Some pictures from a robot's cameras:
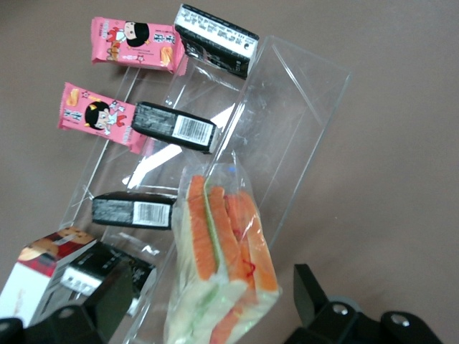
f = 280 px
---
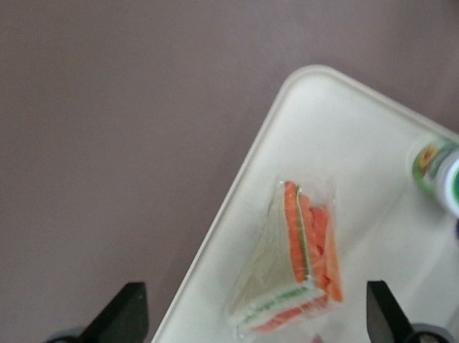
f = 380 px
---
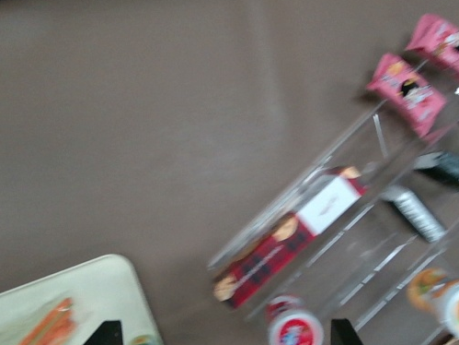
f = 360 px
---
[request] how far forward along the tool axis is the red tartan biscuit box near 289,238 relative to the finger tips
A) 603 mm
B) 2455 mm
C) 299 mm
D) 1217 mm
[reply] C
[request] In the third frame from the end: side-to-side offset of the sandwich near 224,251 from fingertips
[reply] Right 5 mm
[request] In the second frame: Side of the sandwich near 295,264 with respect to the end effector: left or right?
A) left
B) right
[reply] B
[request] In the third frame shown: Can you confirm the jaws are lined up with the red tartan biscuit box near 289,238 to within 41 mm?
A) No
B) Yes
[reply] A
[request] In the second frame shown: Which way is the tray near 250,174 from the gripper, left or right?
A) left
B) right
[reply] A
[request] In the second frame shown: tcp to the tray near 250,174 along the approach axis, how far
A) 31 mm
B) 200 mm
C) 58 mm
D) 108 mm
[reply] B
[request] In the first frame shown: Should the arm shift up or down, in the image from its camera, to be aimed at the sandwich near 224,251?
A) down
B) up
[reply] B
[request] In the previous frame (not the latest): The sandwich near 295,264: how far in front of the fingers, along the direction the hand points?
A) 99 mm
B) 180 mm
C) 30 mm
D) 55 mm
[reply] A
